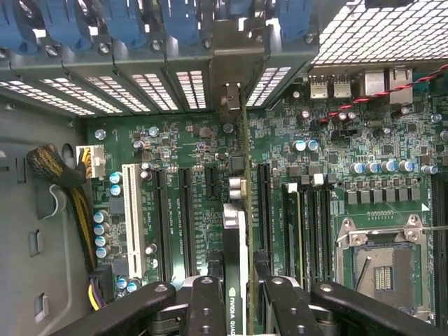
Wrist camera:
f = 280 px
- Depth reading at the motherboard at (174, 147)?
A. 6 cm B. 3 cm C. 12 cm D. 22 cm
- D. 22 cm
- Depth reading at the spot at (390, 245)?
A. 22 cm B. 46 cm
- A. 22 cm
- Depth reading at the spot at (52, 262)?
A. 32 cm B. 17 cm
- B. 17 cm
